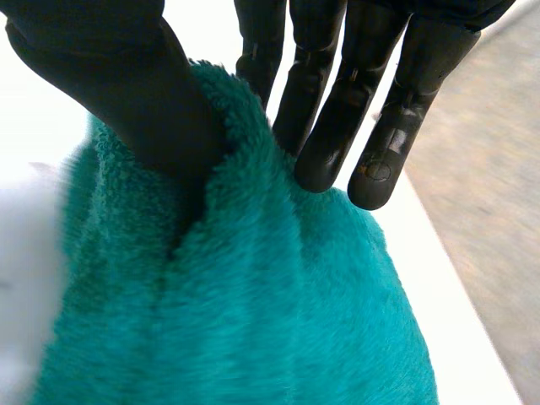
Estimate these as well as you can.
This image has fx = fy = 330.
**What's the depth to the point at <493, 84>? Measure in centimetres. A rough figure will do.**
About 70 centimetres from the camera.

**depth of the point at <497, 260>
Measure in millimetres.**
It's about 591 millimetres away.

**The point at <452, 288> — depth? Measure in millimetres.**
Close to 564 millimetres.

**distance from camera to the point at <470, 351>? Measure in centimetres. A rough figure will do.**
The point at <470, 351> sits about 46 centimetres away.

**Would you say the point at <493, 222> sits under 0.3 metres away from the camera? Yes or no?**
No.

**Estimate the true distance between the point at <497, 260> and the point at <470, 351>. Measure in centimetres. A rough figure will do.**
~21 centimetres

